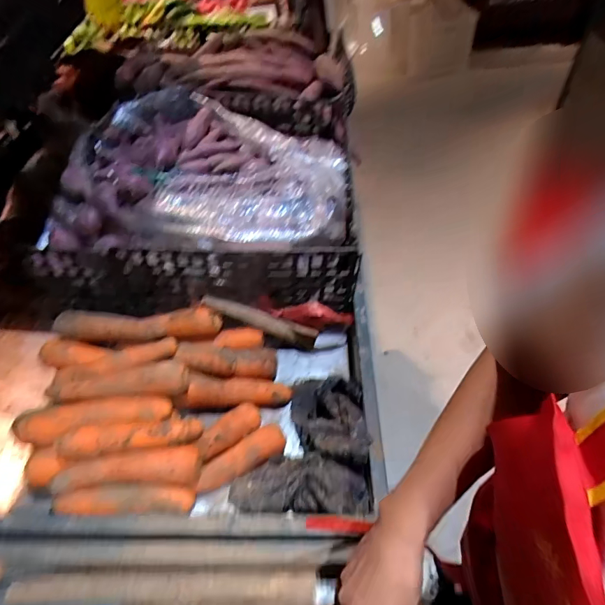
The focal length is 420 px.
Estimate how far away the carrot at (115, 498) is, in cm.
51.6
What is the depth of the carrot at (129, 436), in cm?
54.6
